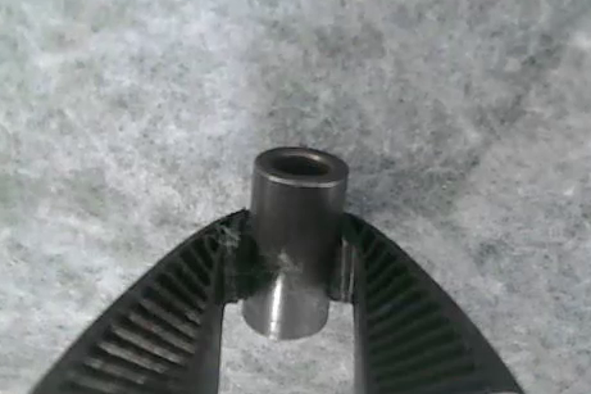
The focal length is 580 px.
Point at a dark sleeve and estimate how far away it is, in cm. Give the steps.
Location: (295, 221)
Edge pixels: (293, 339), (304, 148)
Apparent span = √((304 − 293)² + (339 − 148)²) = 191 px
Actual span ≈ 3.9 cm
Depth = focal length × actual span / apparent span = 580 × 3.9 / 191 = 11.8 cm
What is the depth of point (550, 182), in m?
0.127
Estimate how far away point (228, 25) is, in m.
0.115
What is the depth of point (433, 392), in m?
0.082
